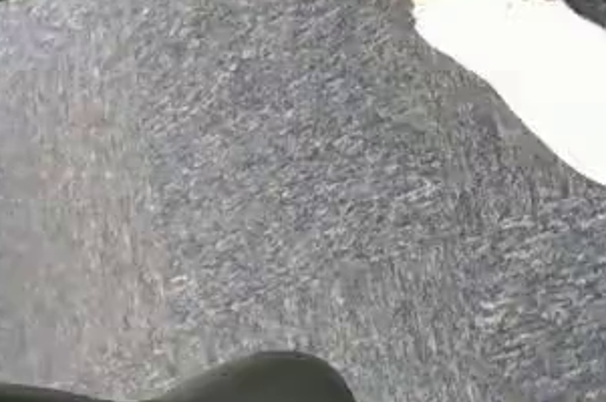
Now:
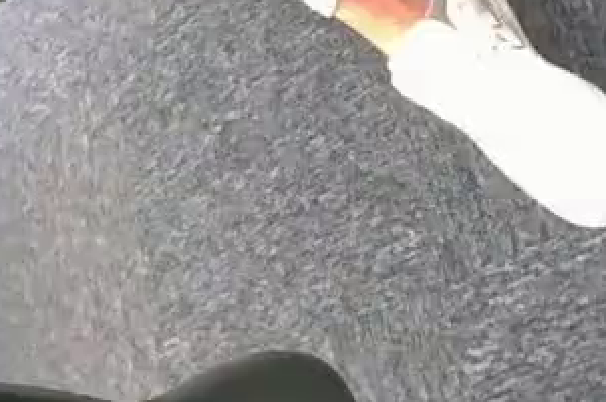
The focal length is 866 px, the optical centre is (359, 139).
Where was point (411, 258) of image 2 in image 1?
[426, 207]
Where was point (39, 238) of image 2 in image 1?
[48, 168]
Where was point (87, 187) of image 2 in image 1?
[98, 120]
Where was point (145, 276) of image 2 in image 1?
[155, 213]
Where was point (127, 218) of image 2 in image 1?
[138, 153]
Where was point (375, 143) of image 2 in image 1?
[394, 89]
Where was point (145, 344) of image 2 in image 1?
[153, 280]
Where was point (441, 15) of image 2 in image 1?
out of view
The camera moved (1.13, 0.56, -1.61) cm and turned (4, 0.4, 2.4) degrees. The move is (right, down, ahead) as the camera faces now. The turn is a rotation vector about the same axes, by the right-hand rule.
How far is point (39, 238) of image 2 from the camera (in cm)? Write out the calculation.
Same point in image 1: (48, 168)
Lens distortion: small
With the camera's turn undone = (48, 168) rotated by (-4, -0.4, -2.4) degrees = (42, 242)
Shift in y = 242 - 238 = 4 px, too small to triangulate
Depth by eye ≈ 132.9 cm
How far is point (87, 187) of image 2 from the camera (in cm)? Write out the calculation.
Same point in image 1: (98, 120)
Lens distortion: small
With the camera's turn undone = (98, 120) rotated by (-4, -0.4, -2.4) degrees = (92, 192)
Shift in x = 92 - 87 = 5 px, too small to triangulate
Depth by eye ≈ 123.9 cm
